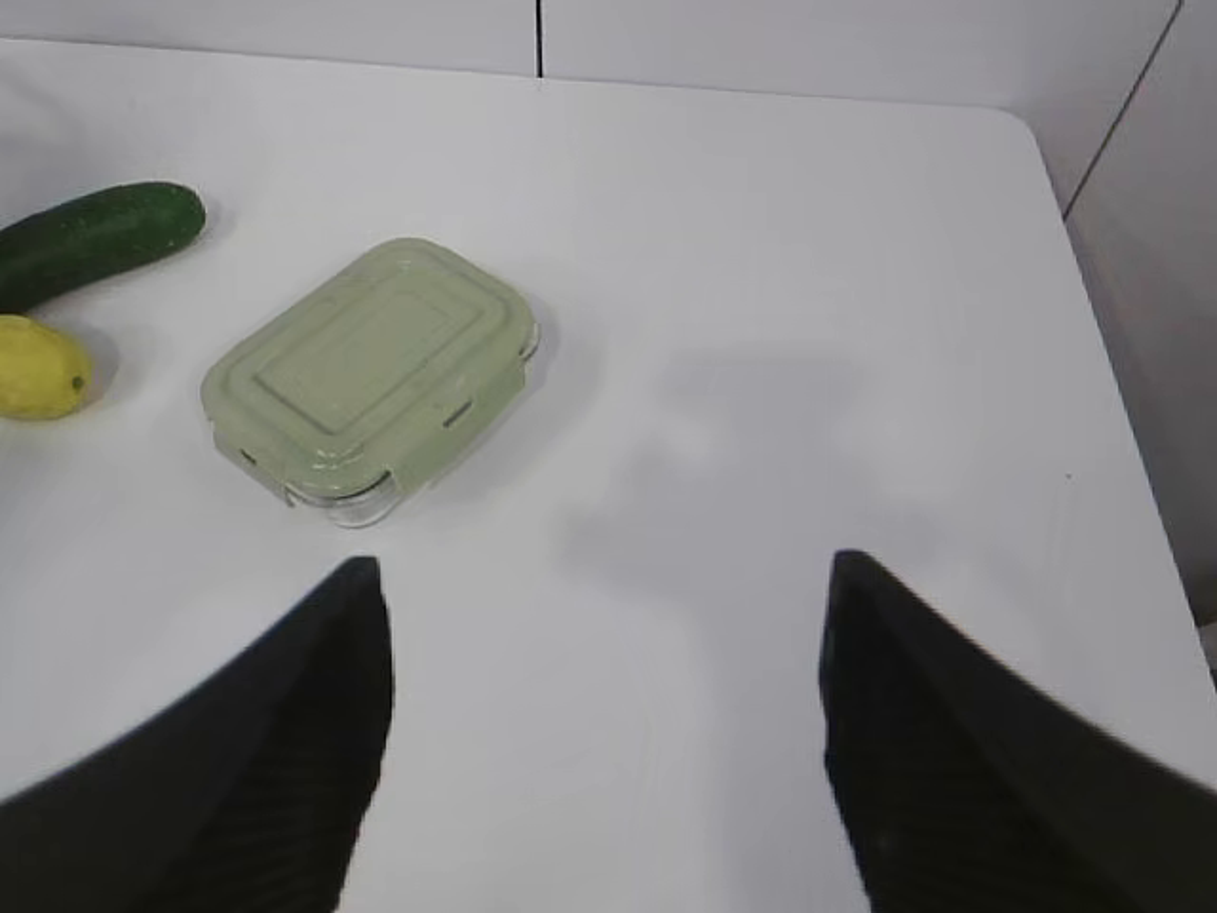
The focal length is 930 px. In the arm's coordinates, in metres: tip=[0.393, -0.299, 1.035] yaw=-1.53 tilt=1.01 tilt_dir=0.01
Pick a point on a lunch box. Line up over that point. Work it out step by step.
Lunch box: pixel (371, 371)
Going straight down, the gripper lands at: (556, 895)
Gap right in the image ≈ -0.087 m
Gap up in the image ≈ 0.204 m
Image right, in the arm's axes = (cos(yaw), sin(yaw)) = (cos(-1.53), sin(-1.53)) = (0.041, -0.999)
Image up, in the arm's axes = (-sin(yaw), cos(yaw)) = (0.999, 0.041)
Move = gap right × image right + gap up × image up = -0.087 × (0.041, -0.999) + 0.204 × (0.999, 0.041) = (0.200, 0.095) m
Target = tip + move = (0.393, -0.299) + (0.200, 0.095) = (0.593, -0.204) m
Distance to move = √(0.200² + 0.095²) = 0.221 m
Lined up already (within 0.02 m)? 0.221 ≥ 0.02, so no
